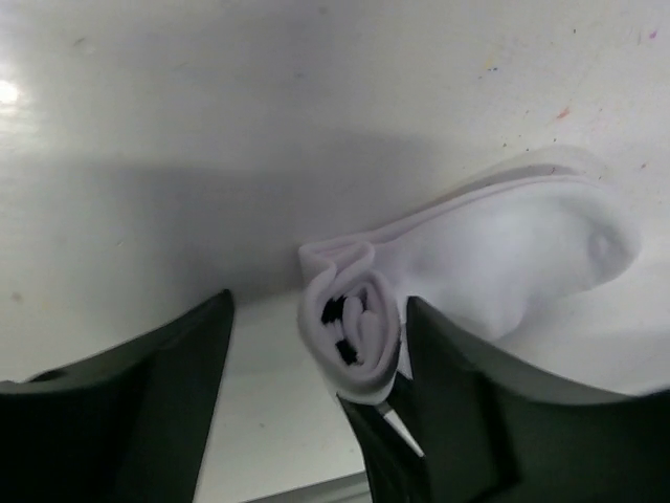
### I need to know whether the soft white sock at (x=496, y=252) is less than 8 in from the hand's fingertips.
yes

